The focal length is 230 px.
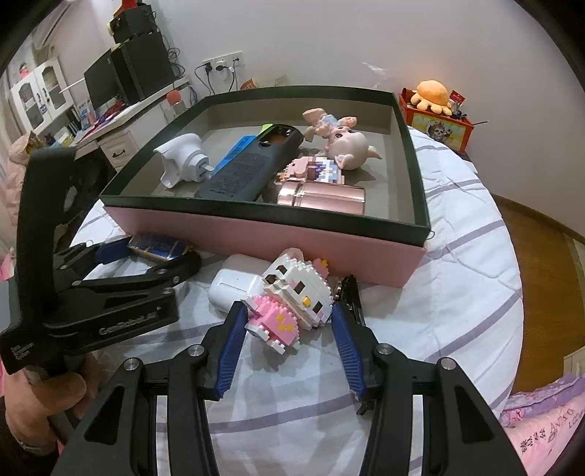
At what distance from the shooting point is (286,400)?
0.107m

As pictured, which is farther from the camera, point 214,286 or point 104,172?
point 104,172

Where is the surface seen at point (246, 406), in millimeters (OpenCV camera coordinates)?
(-24, 90, 107)

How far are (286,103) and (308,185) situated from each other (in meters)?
0.208

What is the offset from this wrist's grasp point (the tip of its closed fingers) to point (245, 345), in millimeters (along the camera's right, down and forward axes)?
(-28, 22, 1)

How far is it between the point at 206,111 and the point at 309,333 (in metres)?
0.342

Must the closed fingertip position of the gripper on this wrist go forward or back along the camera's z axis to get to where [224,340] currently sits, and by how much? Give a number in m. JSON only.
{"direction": "back", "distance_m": 0.046}

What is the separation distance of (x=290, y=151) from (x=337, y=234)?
12.3cm

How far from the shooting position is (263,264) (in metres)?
0.148

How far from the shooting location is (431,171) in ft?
0.645

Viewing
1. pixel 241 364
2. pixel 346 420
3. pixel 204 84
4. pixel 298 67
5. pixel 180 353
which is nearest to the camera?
pixel 180 353

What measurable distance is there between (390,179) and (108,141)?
1216 mm

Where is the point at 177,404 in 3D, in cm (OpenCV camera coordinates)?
(-3.2, 4.5, 4.9)

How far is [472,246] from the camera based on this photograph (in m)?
0.142

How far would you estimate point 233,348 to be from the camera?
0.283ft

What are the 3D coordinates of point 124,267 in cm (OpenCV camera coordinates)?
(-15.9, 1.6, 17.9)

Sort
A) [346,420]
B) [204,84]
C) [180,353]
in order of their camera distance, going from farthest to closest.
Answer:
1. [204,84]
2. [346,420]
3. [180,353]

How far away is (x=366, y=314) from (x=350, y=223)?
61mm

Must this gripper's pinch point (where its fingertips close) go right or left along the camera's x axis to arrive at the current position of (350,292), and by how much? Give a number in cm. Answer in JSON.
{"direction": "right", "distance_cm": 3.7}

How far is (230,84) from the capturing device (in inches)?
37.08

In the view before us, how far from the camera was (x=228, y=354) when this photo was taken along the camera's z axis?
0.263ft

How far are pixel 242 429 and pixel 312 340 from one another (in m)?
0.070

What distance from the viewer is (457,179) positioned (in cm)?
18.6

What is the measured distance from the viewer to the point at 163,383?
0.061m

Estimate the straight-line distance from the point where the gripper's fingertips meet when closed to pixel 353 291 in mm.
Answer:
42

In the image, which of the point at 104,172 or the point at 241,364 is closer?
the point at 241,364

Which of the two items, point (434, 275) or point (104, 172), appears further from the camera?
point (104, 172)
